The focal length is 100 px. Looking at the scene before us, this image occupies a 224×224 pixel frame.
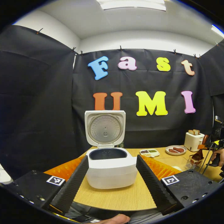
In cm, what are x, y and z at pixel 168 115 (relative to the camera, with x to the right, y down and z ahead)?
(62.7, 4.3, 98.3)

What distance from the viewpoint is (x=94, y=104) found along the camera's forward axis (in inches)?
43.87

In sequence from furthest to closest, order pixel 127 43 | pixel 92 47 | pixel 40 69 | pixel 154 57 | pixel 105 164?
pixel 92 47 > pixel 127 43 > pixel 154 57 > pixel 40 69 > pixel 105 164

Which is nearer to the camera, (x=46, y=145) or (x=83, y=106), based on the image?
(x=46, y=145)

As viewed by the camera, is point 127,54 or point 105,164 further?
point 127,54

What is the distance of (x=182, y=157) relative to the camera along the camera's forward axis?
0.543m

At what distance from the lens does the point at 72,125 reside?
3.507 ft

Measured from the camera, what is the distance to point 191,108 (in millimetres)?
906

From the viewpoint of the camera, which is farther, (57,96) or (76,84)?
(76,84)

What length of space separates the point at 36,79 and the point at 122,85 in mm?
916

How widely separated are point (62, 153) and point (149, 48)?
1904 mm

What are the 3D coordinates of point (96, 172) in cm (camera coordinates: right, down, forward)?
(-6.0, 24.8, 29.2)

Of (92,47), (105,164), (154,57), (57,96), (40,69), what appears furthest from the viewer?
(92,47)

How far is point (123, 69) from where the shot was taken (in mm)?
1097

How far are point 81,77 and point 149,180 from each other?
125.6cm

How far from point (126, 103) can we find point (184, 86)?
0.778 meters

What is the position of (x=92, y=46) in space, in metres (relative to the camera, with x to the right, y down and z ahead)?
(-0.409, -1.469, 1.541)

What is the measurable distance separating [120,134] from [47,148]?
2.383ft

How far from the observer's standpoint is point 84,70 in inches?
44.73

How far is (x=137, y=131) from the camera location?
1.022m

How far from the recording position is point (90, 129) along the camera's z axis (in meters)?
0.555

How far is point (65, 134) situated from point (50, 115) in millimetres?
286

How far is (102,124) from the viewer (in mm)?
562
